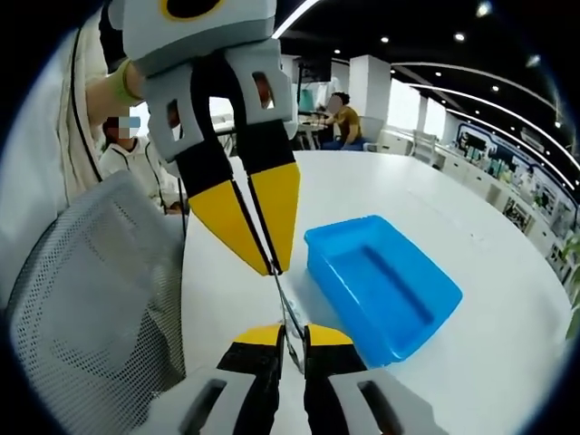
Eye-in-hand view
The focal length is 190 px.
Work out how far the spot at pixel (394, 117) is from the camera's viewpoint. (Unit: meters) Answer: About 3.777 meters.
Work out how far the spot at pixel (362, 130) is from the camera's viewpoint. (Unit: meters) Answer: About 2.050 meters.
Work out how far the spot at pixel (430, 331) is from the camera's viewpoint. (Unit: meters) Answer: About 0.115 meters.
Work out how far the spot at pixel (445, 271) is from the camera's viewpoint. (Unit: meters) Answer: About 0.234 meters.
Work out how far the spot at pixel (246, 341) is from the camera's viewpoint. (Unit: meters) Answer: About 0.078 meters.
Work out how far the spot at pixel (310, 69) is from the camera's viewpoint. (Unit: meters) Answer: About 1.332 meters.
